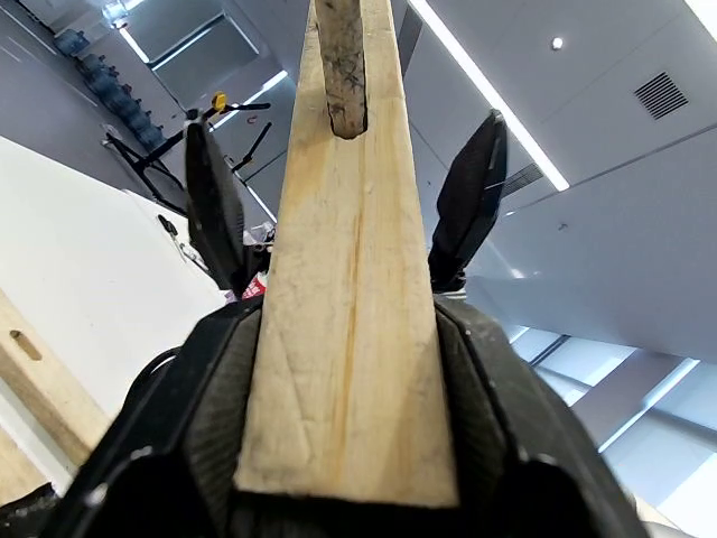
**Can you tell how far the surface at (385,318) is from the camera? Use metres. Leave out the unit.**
0.078

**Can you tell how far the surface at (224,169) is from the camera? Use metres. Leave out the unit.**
0.098

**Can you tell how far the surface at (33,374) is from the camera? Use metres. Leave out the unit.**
0.267

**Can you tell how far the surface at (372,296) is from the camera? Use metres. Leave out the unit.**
0.081

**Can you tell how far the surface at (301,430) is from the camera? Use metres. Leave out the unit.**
0.066

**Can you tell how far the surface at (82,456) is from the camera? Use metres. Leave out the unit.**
0.266

